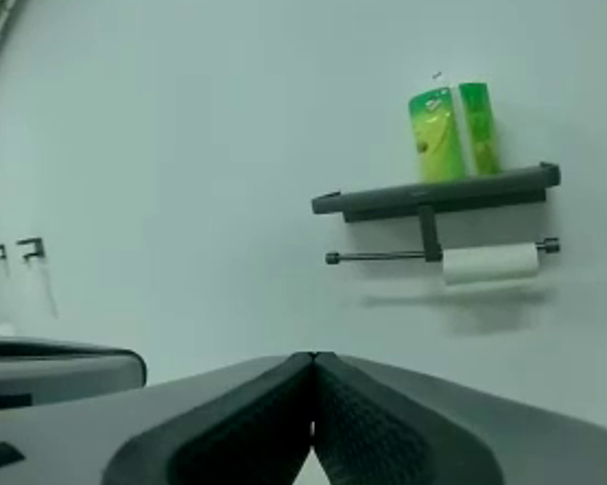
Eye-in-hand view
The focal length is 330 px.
viewer distance to point column 16, row 226 (metres): 1.7
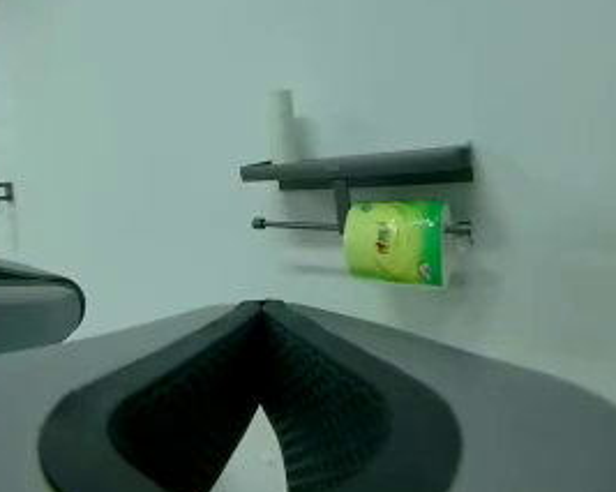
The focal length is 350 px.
viewer distance to point column 499, row 35 (metres): 0.3
